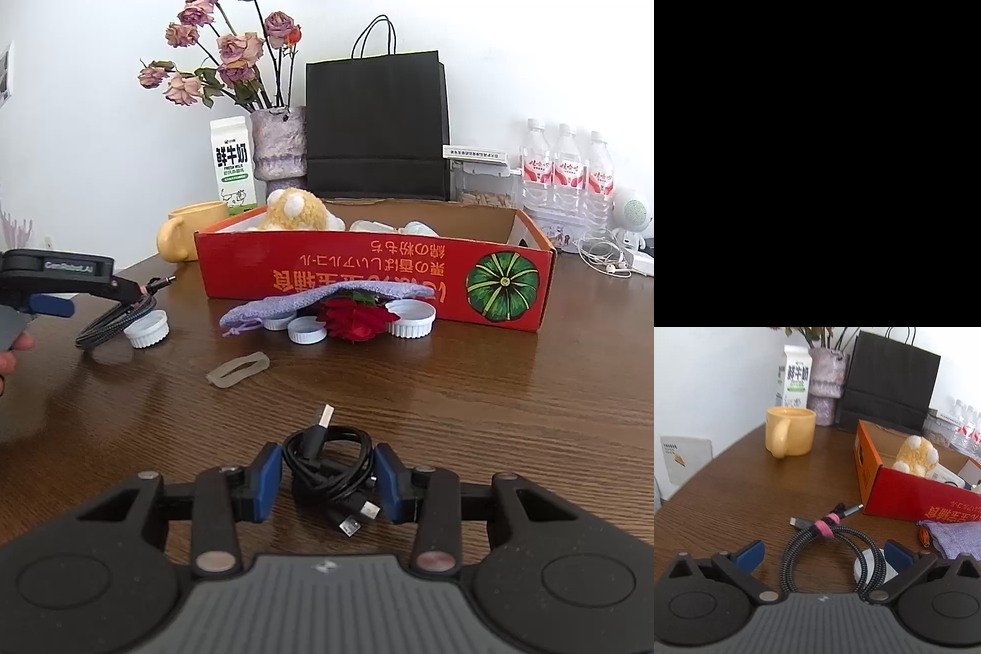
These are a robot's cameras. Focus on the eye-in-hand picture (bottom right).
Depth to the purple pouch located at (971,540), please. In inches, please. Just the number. 6.7
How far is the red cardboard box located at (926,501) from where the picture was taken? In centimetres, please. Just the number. 21.2
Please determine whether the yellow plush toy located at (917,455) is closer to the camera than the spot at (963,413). Yes.
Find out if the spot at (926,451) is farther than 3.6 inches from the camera Yes.
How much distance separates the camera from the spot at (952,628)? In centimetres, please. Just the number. 3.3
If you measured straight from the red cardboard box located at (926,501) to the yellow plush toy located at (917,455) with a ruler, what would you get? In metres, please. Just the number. 0.066
